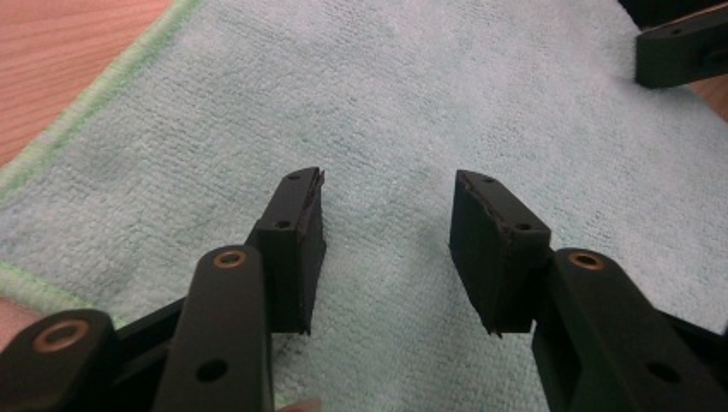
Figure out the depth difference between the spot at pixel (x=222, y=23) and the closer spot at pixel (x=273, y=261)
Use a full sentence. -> With the spot at pixel (x=273, y=261) set to zero depth, the spot at pixel (x=222, y=23) sits at 4.9 centimeters.
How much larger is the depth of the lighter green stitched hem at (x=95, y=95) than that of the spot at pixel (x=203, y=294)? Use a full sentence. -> Behind the spot at pixel (x=203, y=294), at a greater camera distance, sits the lighter green stitched hem at (x=95, y=95), by 4.0 centimeters.
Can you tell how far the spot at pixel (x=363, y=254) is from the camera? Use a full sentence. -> The distance from the camera to the spot at pixel (x=363, y=254) is 10.1 centimeters.
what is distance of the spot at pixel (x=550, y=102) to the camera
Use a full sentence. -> In camera coordinates, the spot at pixel (x=550, y=102) has a depth of 14.6 centimeters.
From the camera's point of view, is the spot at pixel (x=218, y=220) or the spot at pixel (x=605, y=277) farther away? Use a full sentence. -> In this photo, of the spot at pixel (x=605, y=277) and the spot at pixel (x=218, y=220), the more distant one is the spot at pixel (x=218, y=220).
